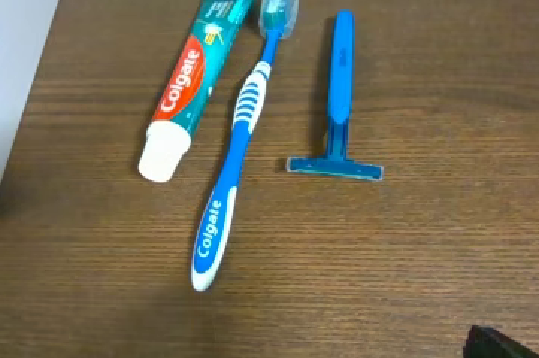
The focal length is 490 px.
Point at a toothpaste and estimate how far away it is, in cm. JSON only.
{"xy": [227, 5], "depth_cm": 28.8}
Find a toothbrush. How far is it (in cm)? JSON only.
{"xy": [279, 0], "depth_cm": 27.0}
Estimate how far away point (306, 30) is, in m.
0.286
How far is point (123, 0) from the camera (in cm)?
31.9
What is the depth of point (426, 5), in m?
0.288
